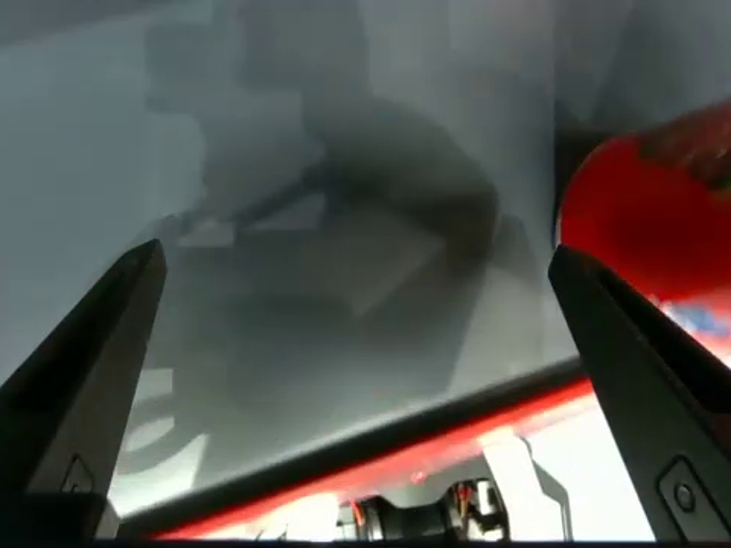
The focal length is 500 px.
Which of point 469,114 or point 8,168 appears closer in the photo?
point 8,168

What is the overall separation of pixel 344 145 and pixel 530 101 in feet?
0.202

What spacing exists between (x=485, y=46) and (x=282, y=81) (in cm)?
6.5

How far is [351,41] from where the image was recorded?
15.1cm

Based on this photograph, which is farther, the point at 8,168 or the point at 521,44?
the point at 521,44

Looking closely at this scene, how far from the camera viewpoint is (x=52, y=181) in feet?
0.429

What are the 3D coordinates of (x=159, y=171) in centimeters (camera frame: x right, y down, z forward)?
(-6.0, -2.9, 13.9)

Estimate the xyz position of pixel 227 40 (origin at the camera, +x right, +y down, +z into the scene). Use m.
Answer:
(-0.041, -0.069, 0.143)

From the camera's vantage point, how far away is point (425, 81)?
0.510ft

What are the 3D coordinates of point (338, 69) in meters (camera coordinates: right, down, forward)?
(-0.008, -0.061, 0.150)

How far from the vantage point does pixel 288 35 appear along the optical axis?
0.146 meters

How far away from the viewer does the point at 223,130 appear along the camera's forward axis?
0.143 m

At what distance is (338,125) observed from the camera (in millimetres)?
150

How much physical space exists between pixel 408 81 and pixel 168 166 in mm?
77

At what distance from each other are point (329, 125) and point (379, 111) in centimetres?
1.6

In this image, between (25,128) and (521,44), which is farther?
(521,44)

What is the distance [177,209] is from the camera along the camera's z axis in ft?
0.463

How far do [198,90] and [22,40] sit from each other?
0.163 ft

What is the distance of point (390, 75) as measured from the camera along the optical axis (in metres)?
0.153

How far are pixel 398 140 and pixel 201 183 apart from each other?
61 mm

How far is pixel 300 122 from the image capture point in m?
0.148
